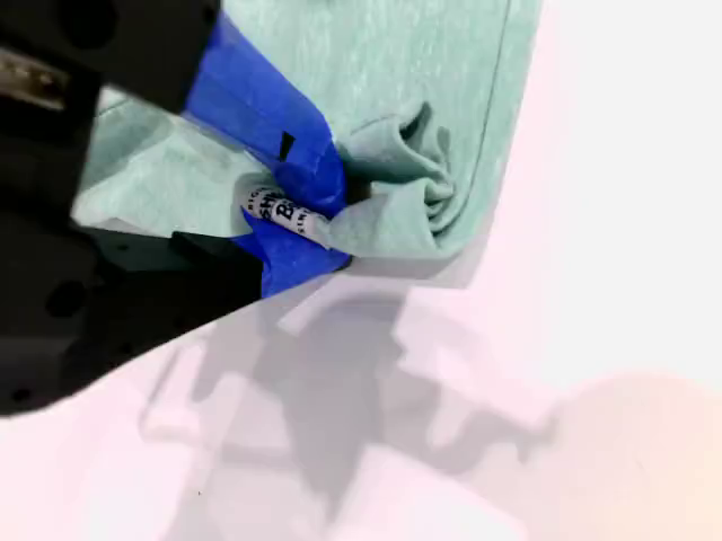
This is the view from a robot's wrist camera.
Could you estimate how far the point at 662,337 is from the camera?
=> 4.1in
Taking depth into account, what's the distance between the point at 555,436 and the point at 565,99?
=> 3.5in
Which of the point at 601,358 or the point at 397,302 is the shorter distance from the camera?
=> the point at 601,358
